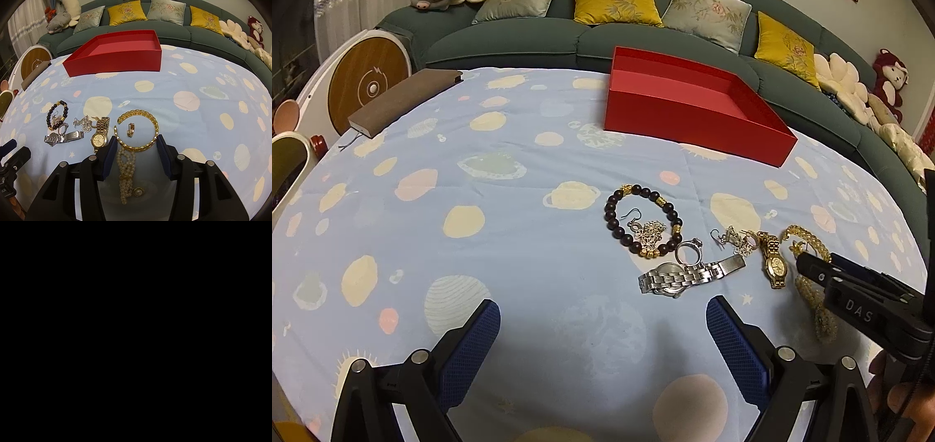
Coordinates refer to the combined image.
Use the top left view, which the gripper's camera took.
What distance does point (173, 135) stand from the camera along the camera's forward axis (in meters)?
0.127

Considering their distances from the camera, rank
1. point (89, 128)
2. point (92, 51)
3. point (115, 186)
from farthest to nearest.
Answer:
point (92, 51) → point (89, 128) → point (115, 186)

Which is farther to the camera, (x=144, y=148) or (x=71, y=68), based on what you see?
(x=71, y=68)

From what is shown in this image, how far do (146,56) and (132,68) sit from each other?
0.041m

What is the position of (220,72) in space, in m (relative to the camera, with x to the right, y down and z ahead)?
(0.236, -0.105, 0.209)

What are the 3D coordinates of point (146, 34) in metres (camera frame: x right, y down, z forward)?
(0.043, -0.291, 0.325)

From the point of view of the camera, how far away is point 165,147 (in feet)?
0.292

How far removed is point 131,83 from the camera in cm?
19.2

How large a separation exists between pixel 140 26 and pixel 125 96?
85.6 centimetres

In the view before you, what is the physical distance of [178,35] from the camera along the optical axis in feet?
2.053

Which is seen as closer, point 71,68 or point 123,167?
point 123,167

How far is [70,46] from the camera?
30.56 inches

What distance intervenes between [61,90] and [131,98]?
0.595ft

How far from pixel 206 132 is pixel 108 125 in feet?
0.462

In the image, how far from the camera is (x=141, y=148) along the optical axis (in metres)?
0.119

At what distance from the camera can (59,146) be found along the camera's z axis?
0.411 feet

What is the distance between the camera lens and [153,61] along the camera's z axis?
0.193m
